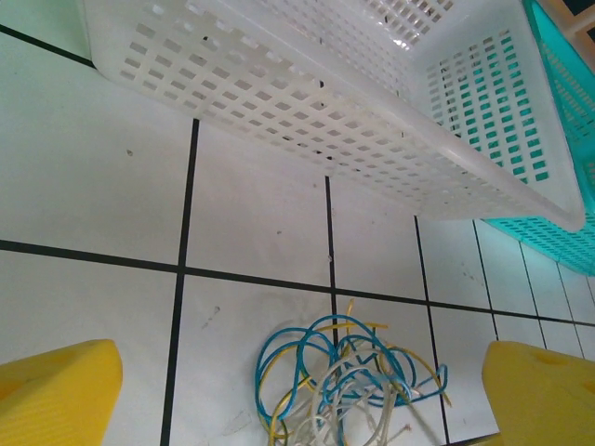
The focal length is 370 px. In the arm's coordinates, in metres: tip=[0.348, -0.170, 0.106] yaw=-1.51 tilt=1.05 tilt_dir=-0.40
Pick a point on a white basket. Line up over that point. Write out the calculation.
White basket: at (381, 90)
Where the gripper would land: (169, 372)
Error right in the image ≈ 0.028 m
Error up in the image ≈ 0.095 m
Image right, in the arm's axes = (cos(yaw), sin(yaw)) = (cos(-1.51), sin(-1.51)) = (0.061, -0.998)
Image up, in the arm's axes = (-sin(yaw), cos(yaw)) = (0.998, 0.061)
Move = error right · image right + error up · image up = 0.028 · (0.061, -0.998) + 0.095 · (0.998, 0.061) = (0.097, -0.022) m
New position = tip + move = (0.348, -0.170) + (0.097, -0.022) = (0.445, -0.192) m
Distance to move = √(0.097² + (-0.022)²) = 0.099 m
Lined up already (within 0.02 m)? 0.099 ≥ 0.02, so no
